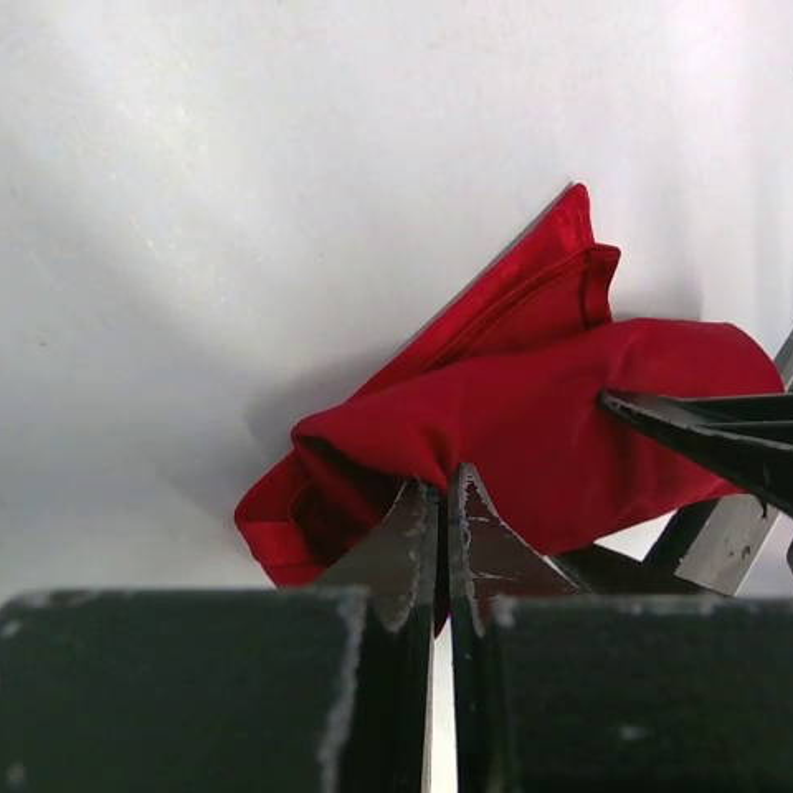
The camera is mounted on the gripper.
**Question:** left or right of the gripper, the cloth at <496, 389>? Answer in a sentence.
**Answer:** The cloth at <496, 389> lies to the gripper's right.

